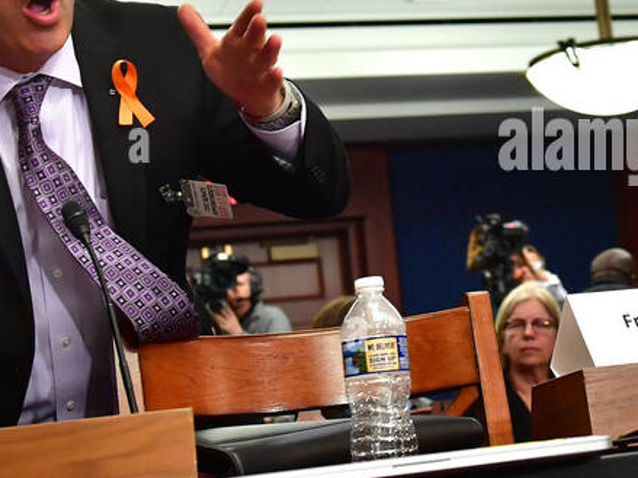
| gripper opening for the plastic water bottle at (377, 374) | 7 centimeters |
| longest side of the plastic water bottle at (377, 374) | 21 centimeters |
| the plastic water bottle at (377, 374) z-depth | 249 centimeters |
| Euclidean the plastic water bottle at (377, 374)–the table microphone at (111, 316) | 37 centimeters |
| the man in dark suit at (16, 159) observed depth | 288 centimeters |
